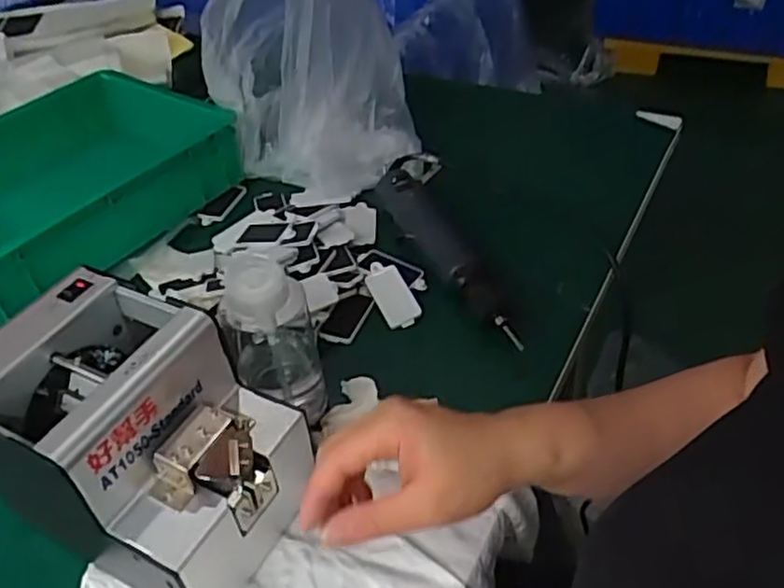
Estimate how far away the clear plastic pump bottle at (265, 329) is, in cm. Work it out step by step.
Edge pixels: (263, 256), (310, 426)
Actual size ~ 13.1 cm
Apparent size = sqrt((310 - 263)**2 + (426 - 256)**2) = 176 px
Focal length ~ 710 px
Distance from the camera = focal length * actual size / apparent size = 710 * 13.1 / 176 = 52.8 cm
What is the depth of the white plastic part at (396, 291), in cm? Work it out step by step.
Edge pixels: (373, 262), (410, 326)
Actual size ~ 6.7 cm
Apparent size = sqrt((410 - 373)**2 + (326 - 262)**2) = 74 px
Distance from the camera = focal length * actual size / apparent size = 710 * 6.7 / 74 = 64.3 cm
